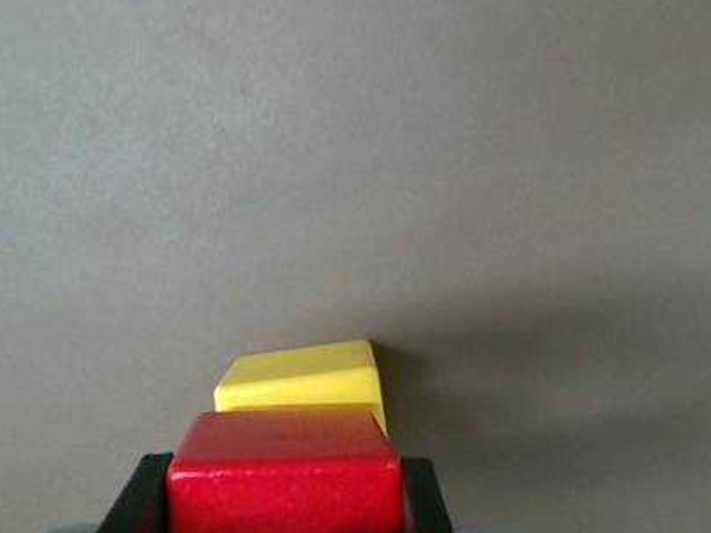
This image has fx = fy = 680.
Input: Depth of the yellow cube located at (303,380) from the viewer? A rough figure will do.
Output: 21 centimetres
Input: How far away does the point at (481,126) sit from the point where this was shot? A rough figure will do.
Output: 25 centimetres
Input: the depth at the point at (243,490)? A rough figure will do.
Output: 14 centimetres
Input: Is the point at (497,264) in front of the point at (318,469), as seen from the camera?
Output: No
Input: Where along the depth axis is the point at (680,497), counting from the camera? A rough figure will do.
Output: 26 centimetres
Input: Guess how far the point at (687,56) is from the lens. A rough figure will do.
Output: 25 centimetres
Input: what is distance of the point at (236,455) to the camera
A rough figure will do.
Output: 15 centimetres
